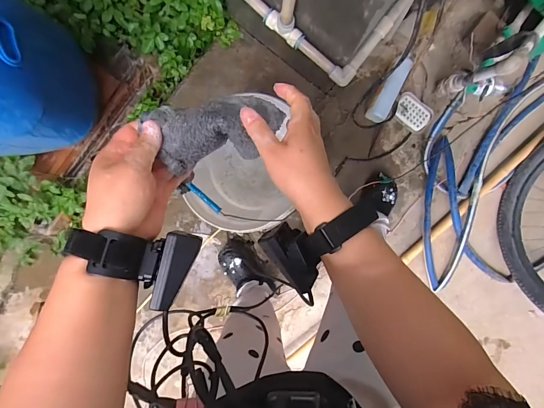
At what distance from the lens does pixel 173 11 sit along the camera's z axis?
3.399 ft

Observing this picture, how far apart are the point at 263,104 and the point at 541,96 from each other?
3.846ft

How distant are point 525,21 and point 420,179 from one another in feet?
1.822

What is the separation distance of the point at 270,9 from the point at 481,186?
84.6 cm

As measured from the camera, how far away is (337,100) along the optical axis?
3.506ft

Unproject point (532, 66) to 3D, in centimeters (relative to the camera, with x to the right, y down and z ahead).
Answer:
(80.7, -42.5, 97.3)

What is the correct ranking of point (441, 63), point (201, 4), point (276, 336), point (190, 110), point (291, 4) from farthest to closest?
point (441, 63), point (201, 4), point (276, 336), point (291, 4), point (190, 110)

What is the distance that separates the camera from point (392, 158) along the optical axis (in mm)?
1104

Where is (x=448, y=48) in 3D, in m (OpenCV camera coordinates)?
(0.582, -0.510, 1.053)

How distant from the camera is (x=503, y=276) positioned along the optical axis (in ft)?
3.632

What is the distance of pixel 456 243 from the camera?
42.55 inches

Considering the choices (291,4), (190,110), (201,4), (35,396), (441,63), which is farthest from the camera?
(441,63)

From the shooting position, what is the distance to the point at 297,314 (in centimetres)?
120.3

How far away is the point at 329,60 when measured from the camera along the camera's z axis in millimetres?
801

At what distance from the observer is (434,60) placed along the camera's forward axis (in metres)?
1.068

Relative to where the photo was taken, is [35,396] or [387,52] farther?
[387,52]

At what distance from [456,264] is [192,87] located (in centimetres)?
105.0

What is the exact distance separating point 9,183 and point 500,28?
161.5 cm

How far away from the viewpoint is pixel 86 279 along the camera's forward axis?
0.266 metres

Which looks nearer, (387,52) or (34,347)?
(34,347)

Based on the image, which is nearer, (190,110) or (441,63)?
(190,110)

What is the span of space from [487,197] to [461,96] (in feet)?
1.320

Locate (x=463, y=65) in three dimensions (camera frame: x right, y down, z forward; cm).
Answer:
(62.8, -45.4, 104.8)
